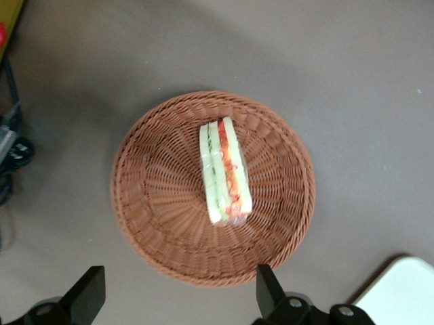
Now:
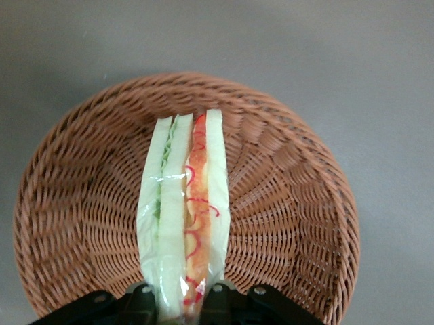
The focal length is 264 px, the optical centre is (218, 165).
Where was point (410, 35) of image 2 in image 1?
[351, 61]
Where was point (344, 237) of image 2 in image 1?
[306, 185]
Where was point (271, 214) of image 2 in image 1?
[265, 175]
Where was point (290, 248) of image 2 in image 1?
[277, 196]
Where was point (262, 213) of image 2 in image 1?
[259, 174]
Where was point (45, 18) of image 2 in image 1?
[122, 53]
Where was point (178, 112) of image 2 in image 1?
[207, 112]
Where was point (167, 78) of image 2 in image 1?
[204, 94]
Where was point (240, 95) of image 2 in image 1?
[245, 104]
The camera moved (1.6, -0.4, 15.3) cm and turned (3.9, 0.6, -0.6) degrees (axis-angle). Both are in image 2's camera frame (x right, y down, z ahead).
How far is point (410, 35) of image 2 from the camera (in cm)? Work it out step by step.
In image 1: (351, 61)
Lens distortion: small
With the camera's turn undone = (351, 61) rotated by (-3.9, -0.6, 0.6) degrees = (345, 83)
Shift in x = 345 - 410 = -65 px
Pixels from centre = 345 - 218 = 127 px
Depth = (focal length · move right - pixels from centre · move ahead) / shift = (264 · 1.6 - 127 · 15.3) / (-65) = (422.4 - 1943.1) / (-65) = -1520.7 / (-65) = 23.4 cm
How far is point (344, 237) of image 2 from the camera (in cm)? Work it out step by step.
In image 1: (306, 185)
Lens distortion: small
With the camera's turn undone = (306, 185) rotated by (-3.9, -0.6, 0.6) degrees = (303, 204)
Shift in x = 303 - 344 = -41 px
Pixels from centre = 303 - 218 = 85 px
Depth = (focal length · move right - pixels from centre · move ahead) / shift = (264 · 1.6 - 85 · 15.3) / (-41) = (422.4 - 1300.5) / (-41) = -878.1 / (-41) = 21.4 cm
